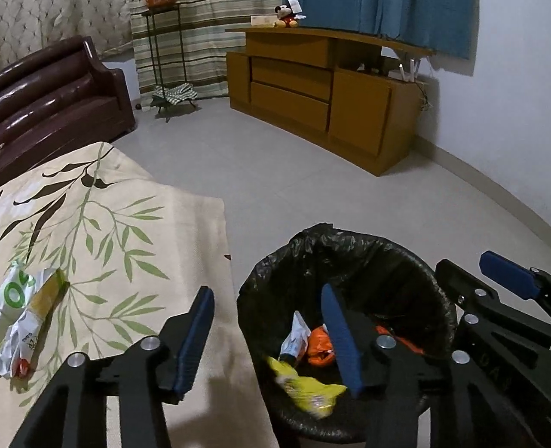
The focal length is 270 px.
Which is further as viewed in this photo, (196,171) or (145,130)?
(145,130)

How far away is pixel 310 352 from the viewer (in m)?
0.301

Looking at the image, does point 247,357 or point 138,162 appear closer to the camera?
point 247,357

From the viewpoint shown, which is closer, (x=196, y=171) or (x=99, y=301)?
(x=99, y=301)

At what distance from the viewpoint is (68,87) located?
1471mm

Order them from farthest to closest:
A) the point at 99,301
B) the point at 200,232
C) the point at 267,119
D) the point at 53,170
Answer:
the point at 267,119, the point at 53,170, the point at 200,232, the point at 99,301

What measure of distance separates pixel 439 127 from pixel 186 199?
165.9 cm

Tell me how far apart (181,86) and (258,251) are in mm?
1719

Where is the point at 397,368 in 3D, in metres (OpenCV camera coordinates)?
(0.036, 0.042, 0.063)

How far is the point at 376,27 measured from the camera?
1249 mm

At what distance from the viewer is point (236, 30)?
1.421 meters

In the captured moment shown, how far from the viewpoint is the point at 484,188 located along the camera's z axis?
4.041ft

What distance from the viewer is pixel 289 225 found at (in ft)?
3.423

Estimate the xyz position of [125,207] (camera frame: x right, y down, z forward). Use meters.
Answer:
(-0.130, -0.015, 0.204)

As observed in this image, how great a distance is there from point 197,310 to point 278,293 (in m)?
0.223

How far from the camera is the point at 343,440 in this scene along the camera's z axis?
166 millimetres

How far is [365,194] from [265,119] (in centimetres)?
94.7

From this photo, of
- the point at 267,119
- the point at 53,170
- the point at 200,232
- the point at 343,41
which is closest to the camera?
the point at 200,232

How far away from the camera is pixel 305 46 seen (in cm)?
113.0

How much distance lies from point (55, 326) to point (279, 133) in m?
1.663

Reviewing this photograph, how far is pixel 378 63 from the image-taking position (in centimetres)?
119.5

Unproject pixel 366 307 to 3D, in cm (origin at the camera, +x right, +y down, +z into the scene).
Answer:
(12.7, 11.5, 34.0)

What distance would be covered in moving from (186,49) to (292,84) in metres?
1.158
